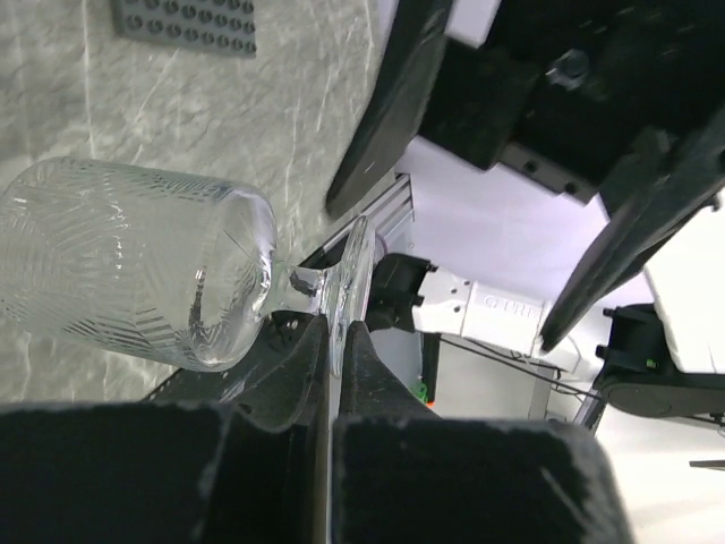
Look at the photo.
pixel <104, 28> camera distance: 30.5 centimeters.
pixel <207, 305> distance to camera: 13.3 centimeters.
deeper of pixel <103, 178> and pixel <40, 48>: Pixel <40, 48>.
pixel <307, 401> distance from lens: 8.0 centimeters.
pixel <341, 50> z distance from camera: 55.2 centimeters.
